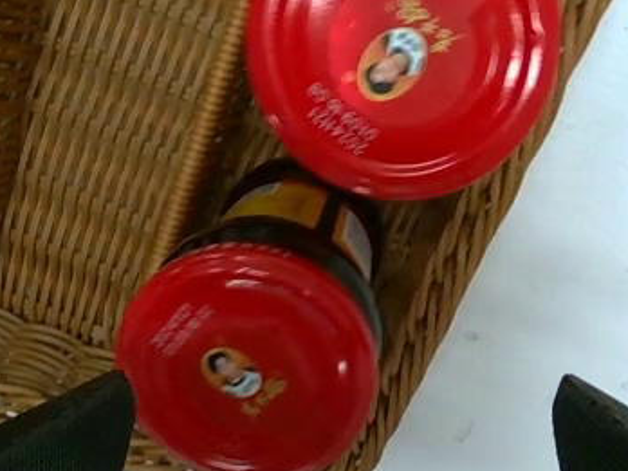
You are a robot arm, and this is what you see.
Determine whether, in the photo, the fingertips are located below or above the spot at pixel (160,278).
below
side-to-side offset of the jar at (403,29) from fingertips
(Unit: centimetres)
1.3 right
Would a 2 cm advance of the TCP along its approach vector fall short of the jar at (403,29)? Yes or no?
yes
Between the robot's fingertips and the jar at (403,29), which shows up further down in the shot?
the robot's fingertips
